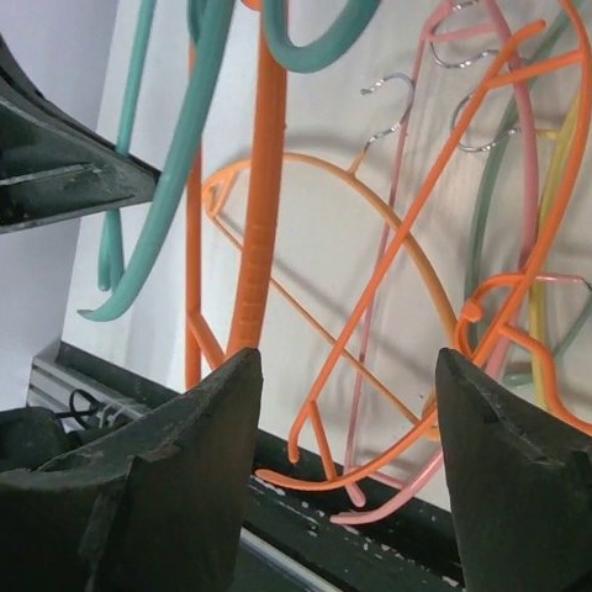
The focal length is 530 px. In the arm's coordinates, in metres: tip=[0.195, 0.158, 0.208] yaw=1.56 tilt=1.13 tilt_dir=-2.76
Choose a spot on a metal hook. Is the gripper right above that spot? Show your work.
Metal hook: at (391, 77)
Where the gripper would land: (553, 352)
Gap right in the picture: about -0.129 m
Gap up in the picture: about 0.212 m
Picture right, in the arm's axes = (cos(yaw), sin(yaw)) = (cos(1.56), sin(1.56)) = (0.011, 1.000)
Picture up, in the arm's axes = (-sin(yaw), cos(yaw)) = (-1.000, 0.011)
Move = gap right * picture right + gap up * picture up = -0.129 * (0.011, 1.000) + 0.212 * (-1.000, 0.011) = (-0.213, -0.127) m
Goal = tip + move = (0.195, 0.158) + (-0.213, -0.127) = (-0.018, 0.031) m
Distance to move = sqrt((-0.213)^2 + (-0.127)^2) = 0.248 m
Lined up (within 0.02 m)? 0.248 >= 0.02, so no
